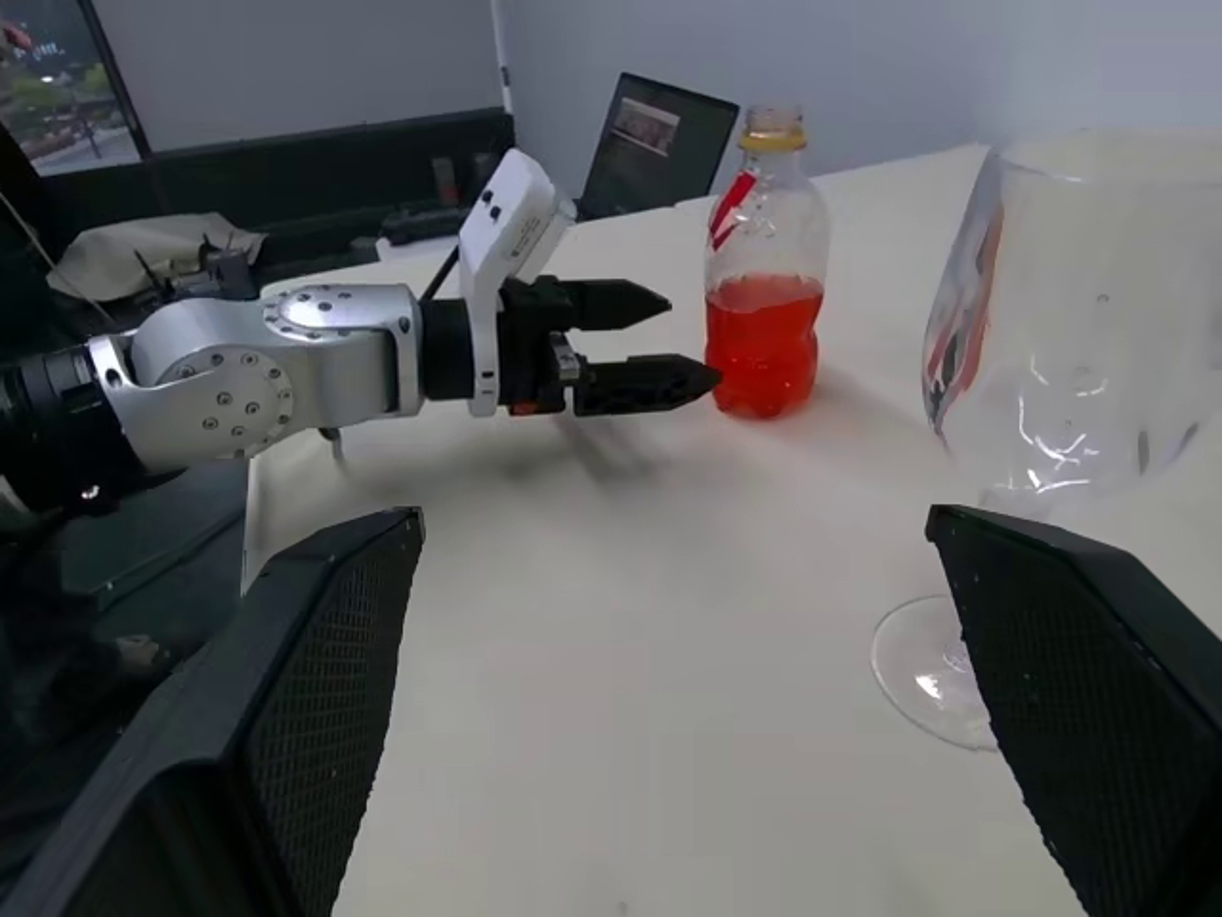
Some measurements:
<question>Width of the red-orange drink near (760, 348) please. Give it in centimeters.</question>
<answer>5.7 cm</answer>
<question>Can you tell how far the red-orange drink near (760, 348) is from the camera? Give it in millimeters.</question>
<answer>390 mm</answer>
